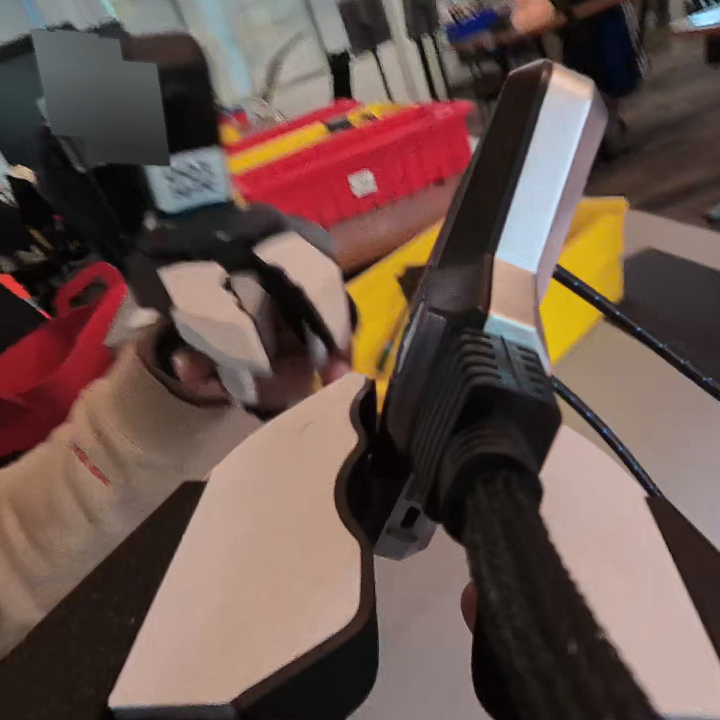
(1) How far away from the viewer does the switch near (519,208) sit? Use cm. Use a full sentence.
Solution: From where the picture was taken, the switch near (519,208) is about 10.1 cm away.
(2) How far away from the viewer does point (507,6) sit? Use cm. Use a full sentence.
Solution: From where the picture was taken, point (507,6) is about 365.8 cm away.
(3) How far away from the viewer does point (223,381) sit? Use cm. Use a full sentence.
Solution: From where the picture was taken, point (223,381) is about 29.1 cm away.
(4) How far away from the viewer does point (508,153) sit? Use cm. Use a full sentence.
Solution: From where the picture was taken, point (508,153) is about 10.8 cm away.
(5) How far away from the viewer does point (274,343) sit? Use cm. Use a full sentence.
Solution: From where the picture was taken, point (274,343) is about 32.4 cm away.
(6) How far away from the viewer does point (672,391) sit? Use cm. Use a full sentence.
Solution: From where the picture was taken, point (672,391) is about 45.2 cm away.
